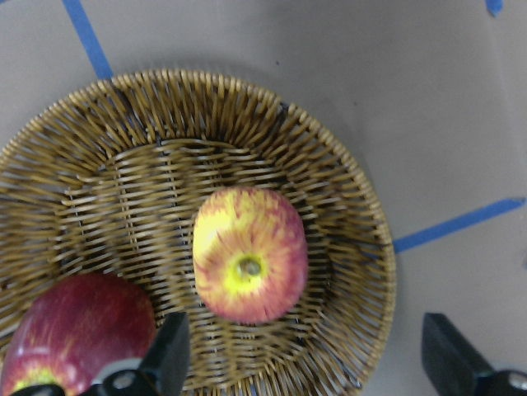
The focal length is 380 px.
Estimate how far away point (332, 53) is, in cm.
24.4
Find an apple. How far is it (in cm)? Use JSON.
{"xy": [249, 245], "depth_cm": 20.8}
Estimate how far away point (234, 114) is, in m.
0.225
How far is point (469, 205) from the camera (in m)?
0.272
